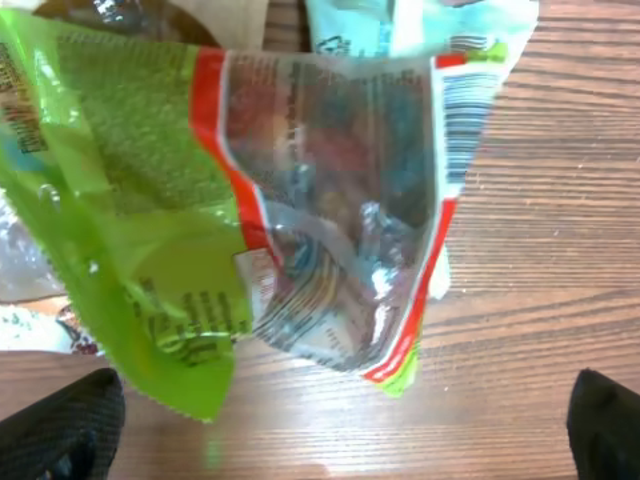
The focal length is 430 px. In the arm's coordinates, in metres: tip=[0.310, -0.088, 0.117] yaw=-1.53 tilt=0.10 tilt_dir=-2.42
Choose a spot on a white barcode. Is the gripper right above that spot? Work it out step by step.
White barcode: pixel (468, 87)
Where the gripper would land: (327, 259)
Offset right in the picture: about 0.043 m
Offset up in the picture: about 0.052 m
Picture right, in the arm's axes = (cos(yaw), sin(yaw)) = (cos(-1.53), sin(-1.53)) = (0.041, -0.999)
Picture up, in the arm's axes = (-sin(yaw), cos(yaw)) = (0.999, 0.041)
Move = offset right * picture right + offset up * picture up = 0.043 * (0.041, -0.999) + 0.052 * (0.999, 0.041) = (0.054, -0.041) m
Target = tip + move = (0.310, -0.088) + (0.054, -0.041) = (0.364, -0.129) m
Distance to move = sqrt(0.054^2 + (-0.041)^2) = 0.068 m
Lined up (within 0.02 m)? 0.068 >= 0.02, so no
